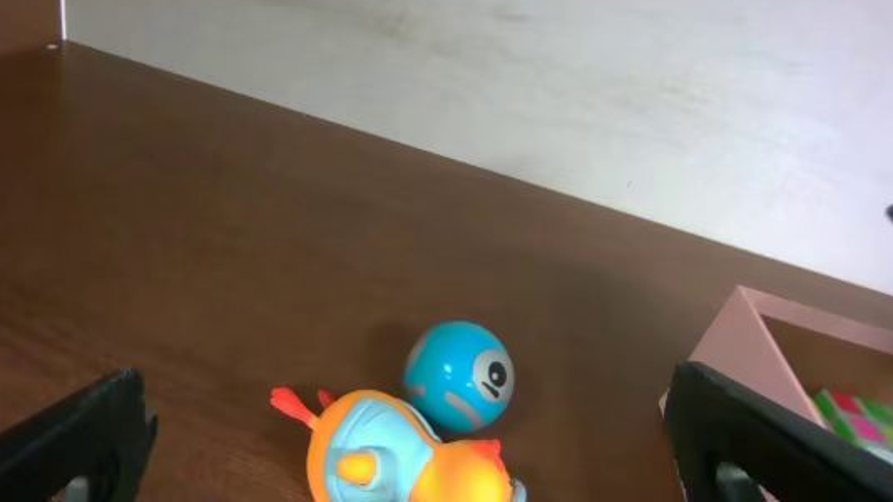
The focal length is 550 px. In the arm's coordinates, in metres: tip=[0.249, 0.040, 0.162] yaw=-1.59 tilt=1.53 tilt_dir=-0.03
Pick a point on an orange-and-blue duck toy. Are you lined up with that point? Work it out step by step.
Orange-and-blue duck toy: pixel (382, 461)
Where the gripper would land if it went straight down: below the picture
Error right in the picture ≈ 0.017 m
Error up in the picture ≈ 0.075 m
Picture right, in the arm's axes = (cos(yaw), sin(yaw)) = (cos(-1.59), sin(-1.59)) = (-0.019, -1.000)
Picture up, in the arm's axes = (-sin(yaw), cos(yaw)) = (1.000, -0.019)
Move = error right × picture right + error up × picture up = 0.017 × (-0.019, -1.000) + 0.075 × (1.000, -0.019) = (0.075, -0.018) m
Goal = tip + move = (0.249, 0.040) + (0.075, -0.018) = (0.324, 0.022) m
Distance to move = √(0.075² + (-0.018)²) = 0.077 m
Lined up (within 0.02 m)? 0.077 ≥ 0.02, so no
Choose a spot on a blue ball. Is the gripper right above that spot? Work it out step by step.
Blue ball: pixel (459, 367)
Where the gripper would land if it went straight down: below the picture
Error right in the picture ≈ 0.051 m
Error up in the picture ≈ 0.131 m
Picture right, in the arm's axes = (cos(yaw), sin(yaw)) = (cos(-1.59), sin(-1.59)) = (-0.019, -1.000)
Picture up, in the arm's axes = (-sin(yaw), cos(yaw)) = (1.000, -0.019)
Move = error right × picture right + error up × picture up = 0.051 × (-0.019, -1.000) + 0.131 × (1.000, -0.019) = (0.130, -0.053) m
Goal = tip + move = (0.249, 0.040) + (0.130, -0.053) = (0.379, -0.013) m
Distance to move = √(0.130² + (-0.053)²) = 0.140 m
Lined up (within 0.02 m)? 0.140 ≥ 0.02, so no
